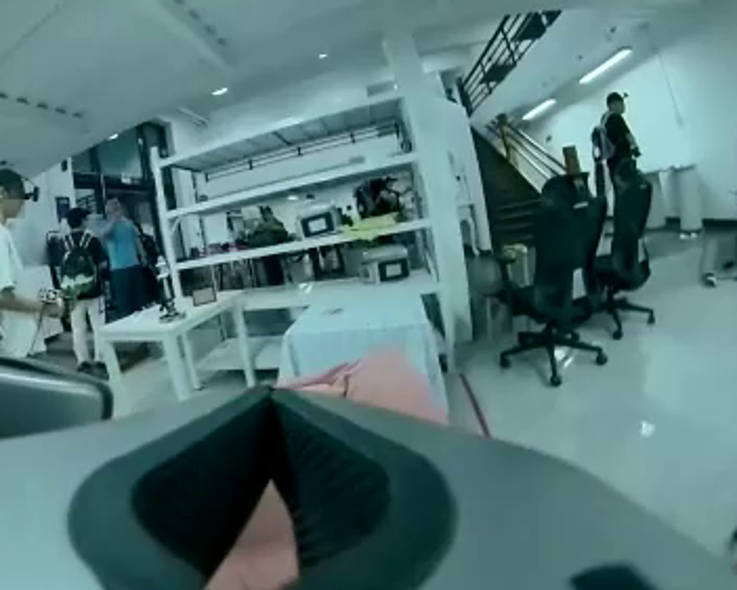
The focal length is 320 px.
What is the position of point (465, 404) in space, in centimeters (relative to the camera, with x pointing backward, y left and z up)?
(-183.3, -55.1, -61.1)

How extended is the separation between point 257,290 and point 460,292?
62.12 inches

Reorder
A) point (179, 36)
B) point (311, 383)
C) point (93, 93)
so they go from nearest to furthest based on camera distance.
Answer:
point (311, 383), point (179, 36), point (93, 93)

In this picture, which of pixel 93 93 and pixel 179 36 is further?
pixel 93 93

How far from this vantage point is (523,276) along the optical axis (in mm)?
2187

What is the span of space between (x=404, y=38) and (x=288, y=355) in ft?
8.053

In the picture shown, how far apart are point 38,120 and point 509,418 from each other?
4379mm

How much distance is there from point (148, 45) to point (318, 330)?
2.526 m

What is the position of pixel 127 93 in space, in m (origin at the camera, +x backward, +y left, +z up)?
(-2.100, 2.273, 1.958)

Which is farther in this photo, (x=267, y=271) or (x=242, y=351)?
(x=267, y=271)

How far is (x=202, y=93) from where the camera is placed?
226.1 centimetres

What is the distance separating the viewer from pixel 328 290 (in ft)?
7.325

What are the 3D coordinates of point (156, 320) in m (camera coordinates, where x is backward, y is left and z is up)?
(-1.498, 1.139, -0.175)

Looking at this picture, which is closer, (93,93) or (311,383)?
(311,383)

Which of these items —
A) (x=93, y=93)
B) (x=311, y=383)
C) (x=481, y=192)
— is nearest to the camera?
(x=311, y=383)

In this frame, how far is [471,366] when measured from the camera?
2.215 m

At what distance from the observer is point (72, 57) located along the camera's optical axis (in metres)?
1.290

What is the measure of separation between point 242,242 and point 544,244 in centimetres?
205.7

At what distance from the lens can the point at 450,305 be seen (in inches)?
88.52

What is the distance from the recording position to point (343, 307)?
1.739 meters

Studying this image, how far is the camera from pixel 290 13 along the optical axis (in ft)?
6.135

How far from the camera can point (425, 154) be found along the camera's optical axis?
87.06 inches
